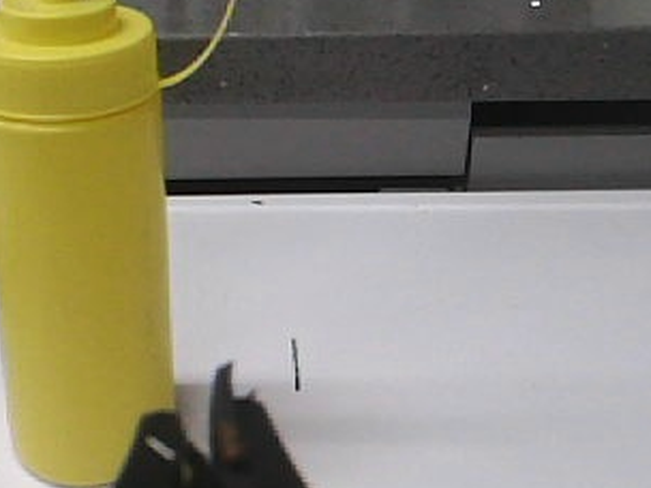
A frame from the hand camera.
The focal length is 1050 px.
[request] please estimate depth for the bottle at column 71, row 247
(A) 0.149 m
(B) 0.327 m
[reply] (B) 0.327 m
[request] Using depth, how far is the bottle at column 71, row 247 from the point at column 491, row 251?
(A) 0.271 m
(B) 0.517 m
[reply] (A) 0.271 m
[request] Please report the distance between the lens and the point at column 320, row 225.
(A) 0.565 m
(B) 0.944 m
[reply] (A) 0.565 m
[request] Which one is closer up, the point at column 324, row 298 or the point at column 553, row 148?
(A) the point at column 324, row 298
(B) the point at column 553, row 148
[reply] (A) the point at column 324, row 298
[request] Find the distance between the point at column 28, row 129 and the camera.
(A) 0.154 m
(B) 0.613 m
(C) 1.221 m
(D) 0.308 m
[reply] (D) 0.308 m
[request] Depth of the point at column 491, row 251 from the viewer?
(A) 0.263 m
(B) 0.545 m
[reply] (B) 0.545 m
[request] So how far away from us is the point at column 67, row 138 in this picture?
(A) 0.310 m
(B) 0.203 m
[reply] (A) 0.310 m
